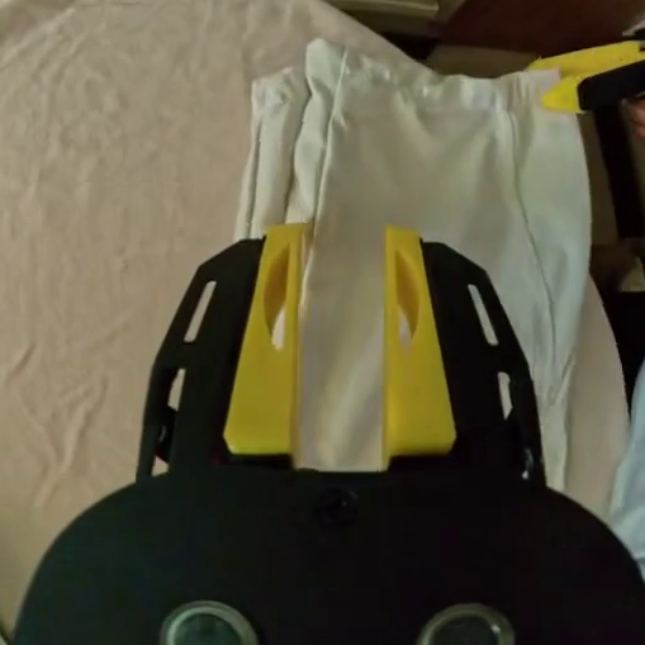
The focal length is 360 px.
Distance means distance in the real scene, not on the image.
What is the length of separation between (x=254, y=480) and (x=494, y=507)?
39mm

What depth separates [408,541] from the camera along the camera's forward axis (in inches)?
1.99

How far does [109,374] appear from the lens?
0.524 ft

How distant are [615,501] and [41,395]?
404mm

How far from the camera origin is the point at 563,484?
0.212 metres

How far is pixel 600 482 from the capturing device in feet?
0.721

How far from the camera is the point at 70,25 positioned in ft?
0.443

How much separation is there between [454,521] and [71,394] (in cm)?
17.8

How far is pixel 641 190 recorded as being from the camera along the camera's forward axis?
1.047 metres

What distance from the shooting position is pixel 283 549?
5.0cm

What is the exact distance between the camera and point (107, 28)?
0.141 meters

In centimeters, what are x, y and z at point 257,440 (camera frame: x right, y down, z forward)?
(-1.3, 2.4, 7.0)

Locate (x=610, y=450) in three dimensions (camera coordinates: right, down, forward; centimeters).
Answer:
(21.8, 11.5, 22.0)

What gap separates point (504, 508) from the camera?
0.052 meters

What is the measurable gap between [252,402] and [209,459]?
1.5cm

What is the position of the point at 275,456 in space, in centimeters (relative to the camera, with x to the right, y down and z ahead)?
(-0.9, 2.6, 6.9)
